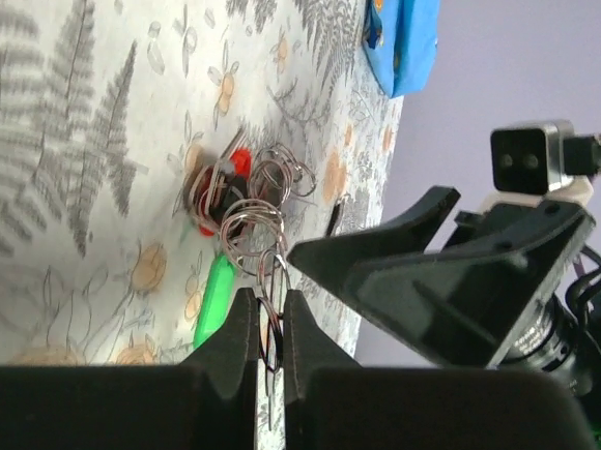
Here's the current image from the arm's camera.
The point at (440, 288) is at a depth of 20.6 centimeters.
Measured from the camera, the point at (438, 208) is 27.8 centimeters away.
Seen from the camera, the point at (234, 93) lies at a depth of 18.7 centimeters.
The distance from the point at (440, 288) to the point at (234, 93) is 12.6 centimeters.
